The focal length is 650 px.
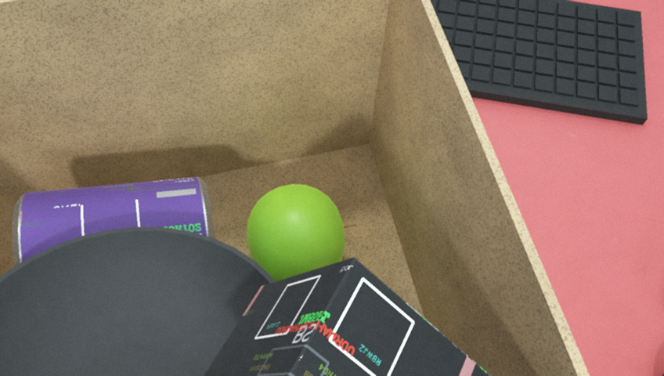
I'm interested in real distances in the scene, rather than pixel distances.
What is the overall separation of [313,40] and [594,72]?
299 mm

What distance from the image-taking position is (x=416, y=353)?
0.222m

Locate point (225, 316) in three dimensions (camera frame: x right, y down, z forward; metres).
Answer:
(-0.057, 0.069, 0.344)

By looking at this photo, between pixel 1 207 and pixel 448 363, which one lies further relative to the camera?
pixel 1 207

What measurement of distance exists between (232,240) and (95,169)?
0.388 feet

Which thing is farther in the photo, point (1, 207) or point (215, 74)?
point (1, 207)

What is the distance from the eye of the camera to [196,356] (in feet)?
1.106

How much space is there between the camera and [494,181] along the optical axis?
30.2 cm

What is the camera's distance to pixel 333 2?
1.323 feet

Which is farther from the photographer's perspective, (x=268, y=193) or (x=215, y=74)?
(x=268, y=193)

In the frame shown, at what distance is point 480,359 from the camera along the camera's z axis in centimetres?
37.6

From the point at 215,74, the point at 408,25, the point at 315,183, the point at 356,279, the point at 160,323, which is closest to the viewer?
the point at 356,279

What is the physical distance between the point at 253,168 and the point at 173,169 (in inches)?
2.63

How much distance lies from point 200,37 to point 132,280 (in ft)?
0.509

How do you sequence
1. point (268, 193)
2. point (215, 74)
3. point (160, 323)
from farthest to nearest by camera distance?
point (268, 193) > point (215, 74) > point (160, 323)

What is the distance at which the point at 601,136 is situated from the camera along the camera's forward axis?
577mm

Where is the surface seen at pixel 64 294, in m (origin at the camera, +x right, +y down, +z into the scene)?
(-0.140, 0.055, 0.337)

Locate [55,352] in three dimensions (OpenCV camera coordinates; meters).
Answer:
(-0.140, 0.083, 0.327)

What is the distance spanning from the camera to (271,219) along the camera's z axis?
446 mm

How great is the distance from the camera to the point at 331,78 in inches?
18.51

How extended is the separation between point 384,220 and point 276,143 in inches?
4.27

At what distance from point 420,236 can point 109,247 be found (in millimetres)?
212

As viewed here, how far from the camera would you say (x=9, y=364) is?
1.020 feet
